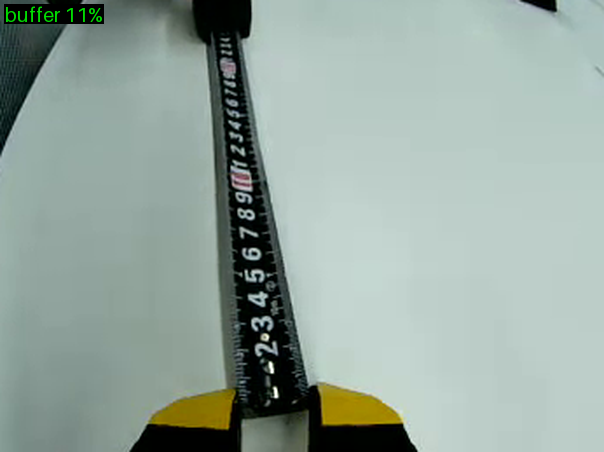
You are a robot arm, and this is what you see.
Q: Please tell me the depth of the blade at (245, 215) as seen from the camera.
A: It's 16.0 cm away.
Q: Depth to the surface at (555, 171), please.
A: Looks like 19.6 cm.
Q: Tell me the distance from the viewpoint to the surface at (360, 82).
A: That's 22.3 cm.
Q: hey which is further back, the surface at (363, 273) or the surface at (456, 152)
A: the surface at (456, 152)
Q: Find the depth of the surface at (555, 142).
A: Looks like 21.1 cm.
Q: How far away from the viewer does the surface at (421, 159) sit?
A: 19.2 cm.
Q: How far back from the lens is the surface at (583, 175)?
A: 19.7 cm or so.
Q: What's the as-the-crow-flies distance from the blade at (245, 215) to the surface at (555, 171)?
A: It comes to 19.5 cm.
